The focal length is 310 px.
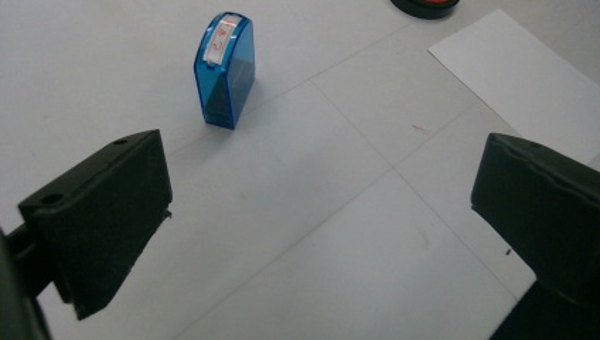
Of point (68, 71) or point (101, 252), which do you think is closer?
point (101, 252)

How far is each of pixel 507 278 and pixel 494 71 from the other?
174 mm

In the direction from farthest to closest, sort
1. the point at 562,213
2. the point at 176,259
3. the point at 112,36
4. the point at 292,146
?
the point at 112,36 → the point at 292,146 → the point at 176,259 → the point at 562,213

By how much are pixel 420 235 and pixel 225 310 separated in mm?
123

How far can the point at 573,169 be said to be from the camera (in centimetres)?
6.7

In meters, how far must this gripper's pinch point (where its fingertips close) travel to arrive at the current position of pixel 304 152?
0.100

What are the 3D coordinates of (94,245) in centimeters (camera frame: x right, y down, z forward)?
(-4.2, 1.6, 6.3)

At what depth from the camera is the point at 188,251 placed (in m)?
0.171

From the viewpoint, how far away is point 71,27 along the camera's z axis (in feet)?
0.753

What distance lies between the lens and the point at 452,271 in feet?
0.603

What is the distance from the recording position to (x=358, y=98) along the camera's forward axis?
0.762ft

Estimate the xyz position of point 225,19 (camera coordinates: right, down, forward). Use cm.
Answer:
(-4.2, -8.4, 17.1)

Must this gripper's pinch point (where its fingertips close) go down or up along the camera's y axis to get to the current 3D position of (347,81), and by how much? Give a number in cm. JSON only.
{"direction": "up", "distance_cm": 6.4}

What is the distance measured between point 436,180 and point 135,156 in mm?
190

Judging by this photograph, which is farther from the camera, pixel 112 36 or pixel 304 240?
pixel 112 36

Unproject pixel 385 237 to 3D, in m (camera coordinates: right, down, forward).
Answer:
(0.052, 0.041, 0.188)

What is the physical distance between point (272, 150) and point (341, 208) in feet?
0.194

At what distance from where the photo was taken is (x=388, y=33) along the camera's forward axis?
0.876 feet

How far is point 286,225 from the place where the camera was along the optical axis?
0.603 feet

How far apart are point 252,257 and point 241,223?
0.069 ft

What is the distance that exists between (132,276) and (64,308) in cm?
3.3

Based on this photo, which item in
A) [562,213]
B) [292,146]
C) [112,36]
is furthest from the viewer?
[112,36]

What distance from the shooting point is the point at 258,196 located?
0.190 metres

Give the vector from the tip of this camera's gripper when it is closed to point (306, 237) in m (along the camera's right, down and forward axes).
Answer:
(-0.001, 0.044, 0.074)

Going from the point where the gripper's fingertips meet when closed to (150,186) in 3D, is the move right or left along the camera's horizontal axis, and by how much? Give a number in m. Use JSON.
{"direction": "left", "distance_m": 0.044}

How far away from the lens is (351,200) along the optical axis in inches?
7.72

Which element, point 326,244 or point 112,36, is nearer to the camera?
point 326,244
